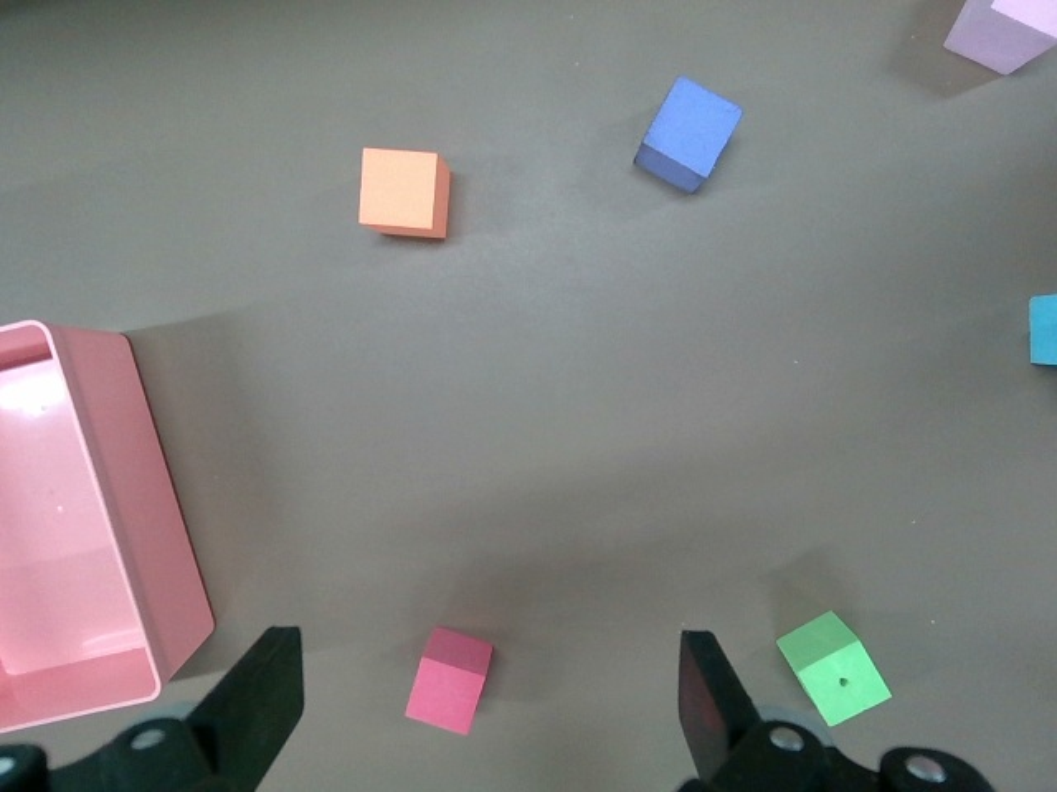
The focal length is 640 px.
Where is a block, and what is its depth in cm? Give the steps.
Location: (828, 659)
Edges: (803, 687), (865, 649)
Apparent size = sqrt((865 - 803)**2 + (687 - 649)**2) = 73 px
Actual size ~ 6.2 cm
Depth = focal length * actual size / apparent size = 640 * 6.2 / 73 = 54.4 cm
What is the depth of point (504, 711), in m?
0.622
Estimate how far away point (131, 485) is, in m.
0.539
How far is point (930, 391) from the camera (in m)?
0.569
